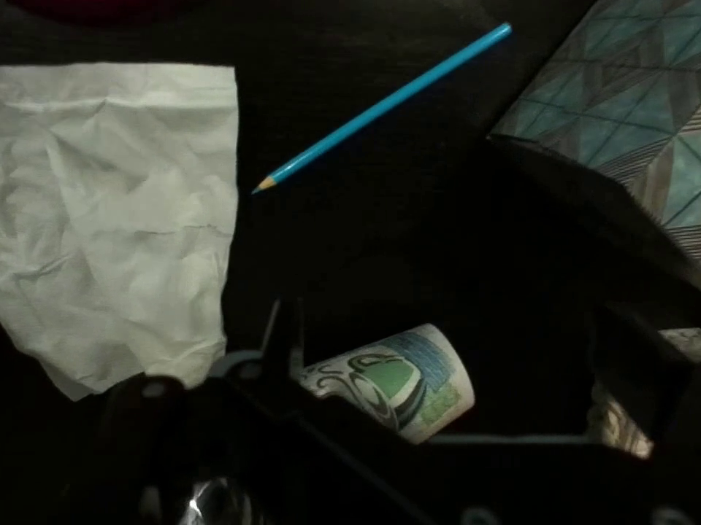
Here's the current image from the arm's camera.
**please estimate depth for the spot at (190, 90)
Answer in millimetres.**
~269 mm

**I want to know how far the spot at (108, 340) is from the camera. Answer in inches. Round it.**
~12 in

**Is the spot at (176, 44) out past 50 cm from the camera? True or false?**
false

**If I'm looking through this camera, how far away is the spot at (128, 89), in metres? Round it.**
~0.27 m

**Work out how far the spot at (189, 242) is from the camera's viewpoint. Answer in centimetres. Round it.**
~30 cm

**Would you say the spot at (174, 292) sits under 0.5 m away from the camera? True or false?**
true

